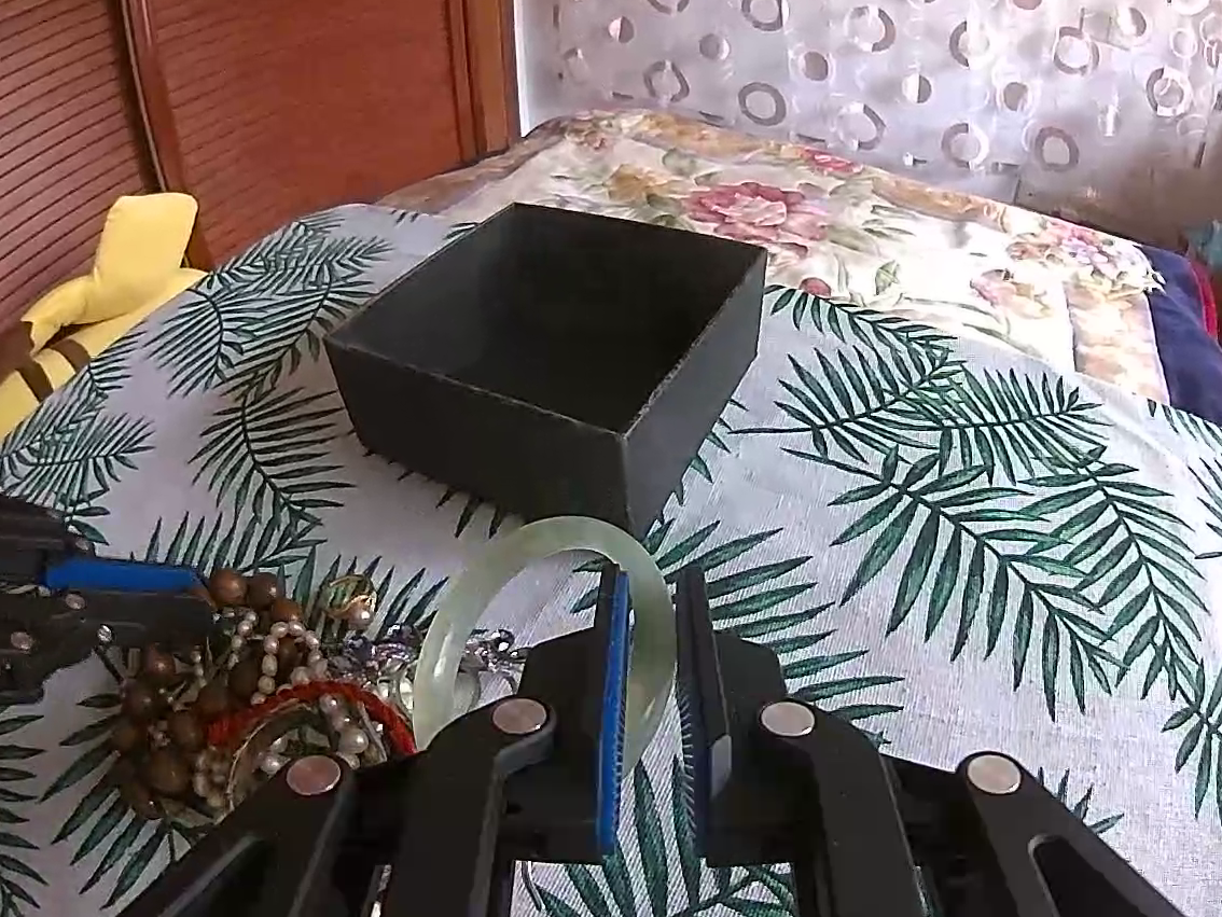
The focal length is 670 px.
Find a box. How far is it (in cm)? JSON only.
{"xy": [556, 361], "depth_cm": 29.8}
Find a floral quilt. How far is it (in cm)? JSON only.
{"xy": [861, 234], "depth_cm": 106.0}
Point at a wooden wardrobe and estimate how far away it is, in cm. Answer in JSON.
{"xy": [184, 25], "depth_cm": 63.7}
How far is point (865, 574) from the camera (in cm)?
21.1
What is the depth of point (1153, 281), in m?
0.97
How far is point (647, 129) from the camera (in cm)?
135.4
